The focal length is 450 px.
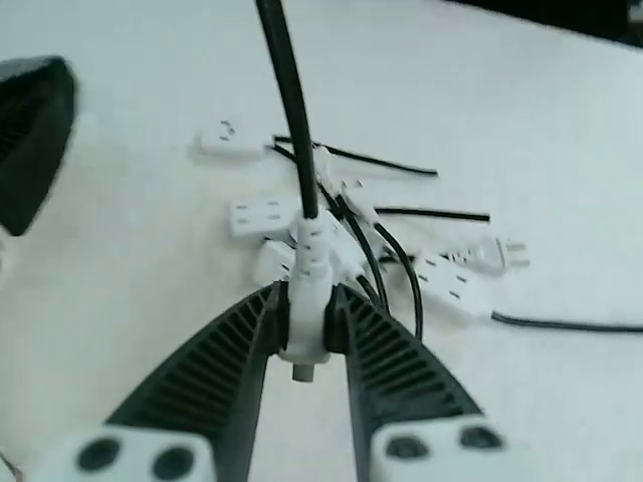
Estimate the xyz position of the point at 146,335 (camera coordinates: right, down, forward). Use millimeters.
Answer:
(-120, 61, 295)

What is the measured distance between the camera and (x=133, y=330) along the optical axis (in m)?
0.297

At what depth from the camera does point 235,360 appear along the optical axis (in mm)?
100

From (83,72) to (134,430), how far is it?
42.4 cm

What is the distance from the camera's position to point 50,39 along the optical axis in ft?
1.422

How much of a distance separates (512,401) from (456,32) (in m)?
0.326

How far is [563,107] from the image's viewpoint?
0.375 metres

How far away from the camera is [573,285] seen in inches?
11.85

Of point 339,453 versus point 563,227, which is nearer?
point 339,453

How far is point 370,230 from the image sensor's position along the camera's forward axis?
32.2 cm

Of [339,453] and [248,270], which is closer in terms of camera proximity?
[339,453]

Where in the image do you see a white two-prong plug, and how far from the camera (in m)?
[305,319], 0.131 m

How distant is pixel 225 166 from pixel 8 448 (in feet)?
0.752

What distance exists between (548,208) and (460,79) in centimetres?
13.9

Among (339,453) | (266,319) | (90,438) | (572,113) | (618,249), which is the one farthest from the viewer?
(572,113)

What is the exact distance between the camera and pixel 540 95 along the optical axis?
1.252 feet

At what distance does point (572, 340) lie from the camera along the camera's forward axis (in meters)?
0.284

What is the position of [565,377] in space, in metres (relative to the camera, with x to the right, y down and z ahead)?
(0.140, 0.082, 0.274)
